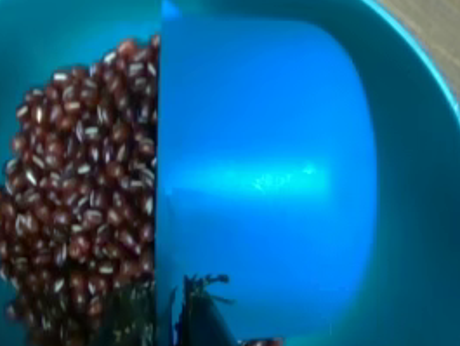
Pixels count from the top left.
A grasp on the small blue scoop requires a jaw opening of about 4.6 centimeters.
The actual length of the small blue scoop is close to 7.2 centimeters.
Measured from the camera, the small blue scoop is 11.4 centimeters away.
